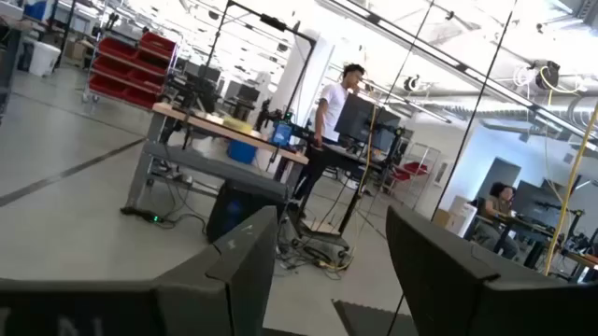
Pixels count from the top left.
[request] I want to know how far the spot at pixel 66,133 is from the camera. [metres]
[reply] 3.23 m
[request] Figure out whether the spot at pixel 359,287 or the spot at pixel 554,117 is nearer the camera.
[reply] the spot at pixel 359,287
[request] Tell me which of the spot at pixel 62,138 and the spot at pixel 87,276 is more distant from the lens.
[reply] the spot at pixel 62,138
